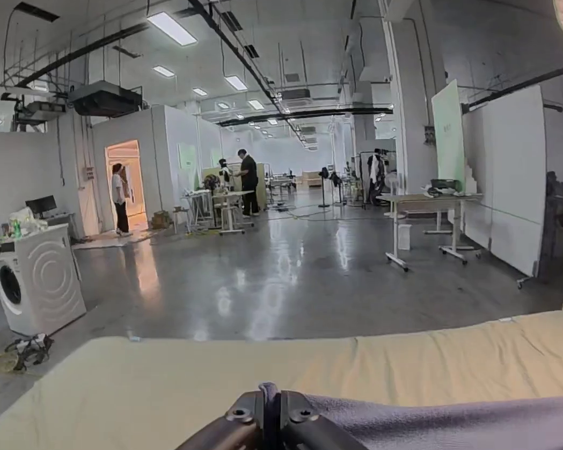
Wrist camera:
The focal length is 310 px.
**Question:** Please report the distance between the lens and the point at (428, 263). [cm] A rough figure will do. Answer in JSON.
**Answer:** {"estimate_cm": 305}

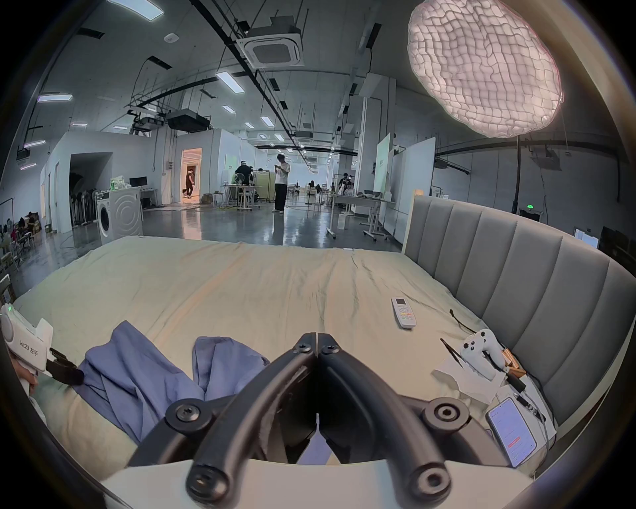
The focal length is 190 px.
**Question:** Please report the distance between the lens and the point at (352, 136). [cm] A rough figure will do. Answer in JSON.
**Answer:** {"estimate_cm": 621}

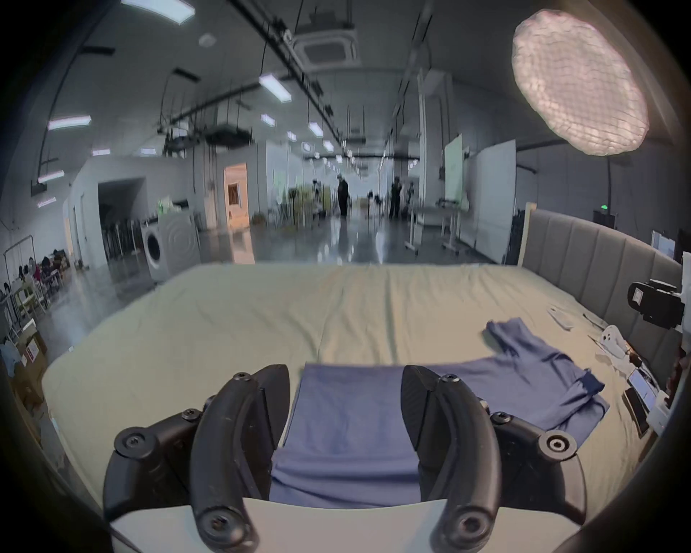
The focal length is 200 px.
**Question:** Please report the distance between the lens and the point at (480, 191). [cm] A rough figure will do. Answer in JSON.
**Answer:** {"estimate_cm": 279}

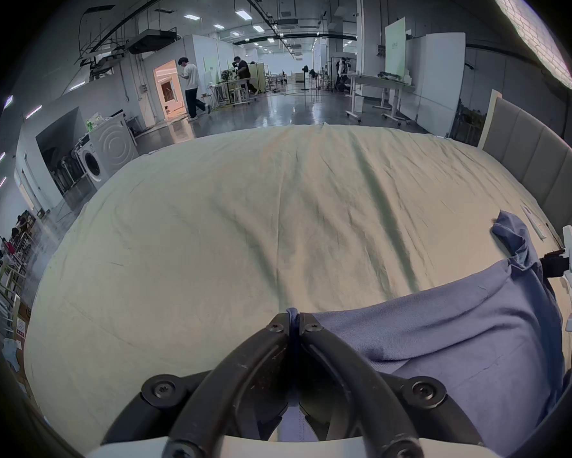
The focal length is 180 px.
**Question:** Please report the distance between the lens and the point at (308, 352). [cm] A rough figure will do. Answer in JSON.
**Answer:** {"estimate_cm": 7}

